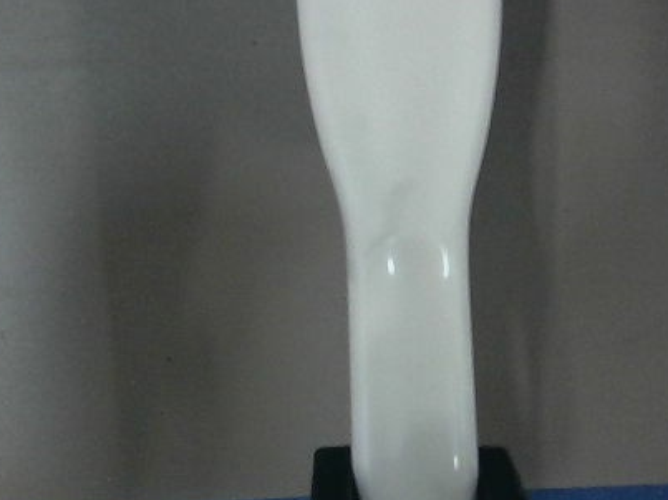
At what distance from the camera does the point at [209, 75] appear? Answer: About 19.7 centimetres.
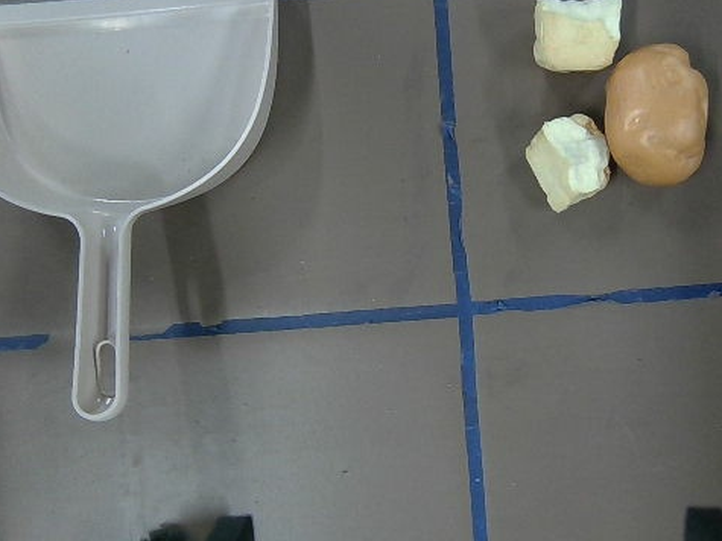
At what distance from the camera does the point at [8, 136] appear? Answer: About 52.3 centimetres.
